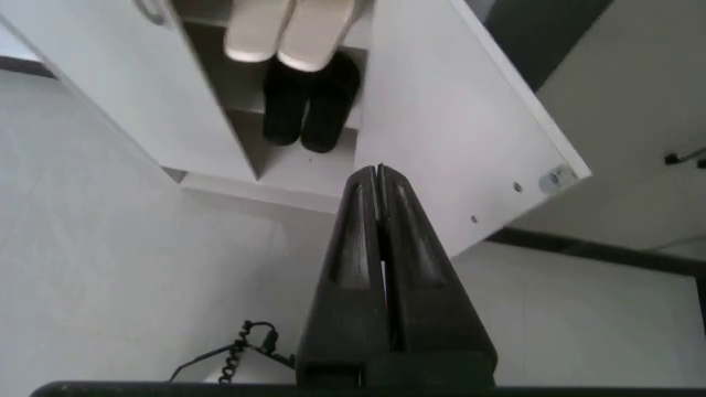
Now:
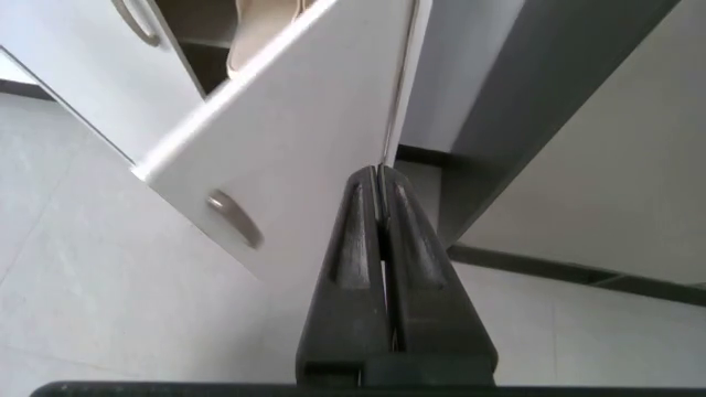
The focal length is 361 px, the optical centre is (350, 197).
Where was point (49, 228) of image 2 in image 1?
[42, 203]
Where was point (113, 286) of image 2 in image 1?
[109, 257]
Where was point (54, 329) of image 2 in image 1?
[54, 298]
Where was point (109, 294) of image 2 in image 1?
[106, 265]
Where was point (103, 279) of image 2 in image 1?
[99, 251]
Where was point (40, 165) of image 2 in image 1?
[29, 141]
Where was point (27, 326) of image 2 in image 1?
[26, 296]
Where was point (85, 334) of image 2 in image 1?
[84, 303]
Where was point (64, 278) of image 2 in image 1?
[61, 250]
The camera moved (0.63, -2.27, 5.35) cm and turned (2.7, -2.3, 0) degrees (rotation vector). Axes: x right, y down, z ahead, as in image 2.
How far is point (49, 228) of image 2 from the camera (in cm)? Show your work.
Same point in image 1: (42, 203)
Lens distortion: small
Corrected for the turn = (42, 203) rotated by (-2.7, 2.3, 0) degrees = (66, 220)
Parallax in x = 66 - 49 = 17 px
Pixels from centre = 66 - 350 = -284 px
Depth = (focal length * move right - pixels from centre * move ahead) / parallax = (361 * 0.63 - (-284) * 5.35) / 17 = (227.43 - (-1519.4)) / 17 = 1746.83 / 17 = 102.8 cm
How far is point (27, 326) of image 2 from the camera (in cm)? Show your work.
Same point in image 1: (26, 296)
Lens distortion: small
Corrected for the turn = (26, 296) rotated by (-2.7, 2.3, 0) degrees = (47, 311)
Parallax in x = 47 - 27 = 20 px
Pixels from centre = 47 - 350 = -303 px
Depth = (focal length * move right - pixels from centre * move ahead) / parallax = (361 * 0.63 - (-303) * 5.35) / 20 = (227.43 - (-1621.05)) / 20 = 1848.48 / 20 = 92.4 cm
